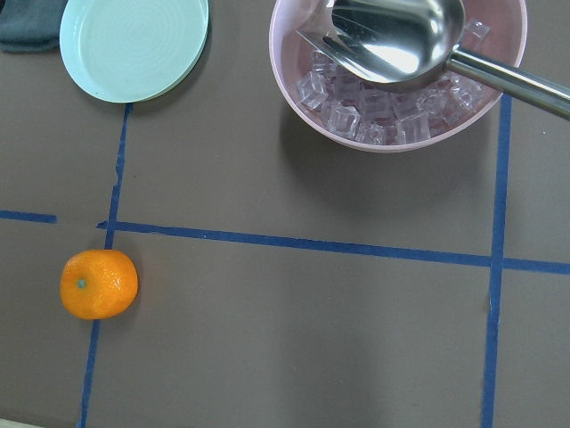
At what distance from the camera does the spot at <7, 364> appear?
47.2 centimetres
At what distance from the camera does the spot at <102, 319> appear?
45.5 centimetres
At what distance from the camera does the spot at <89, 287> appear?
40.2 centimetres
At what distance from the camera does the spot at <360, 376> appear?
39.7 centimetres
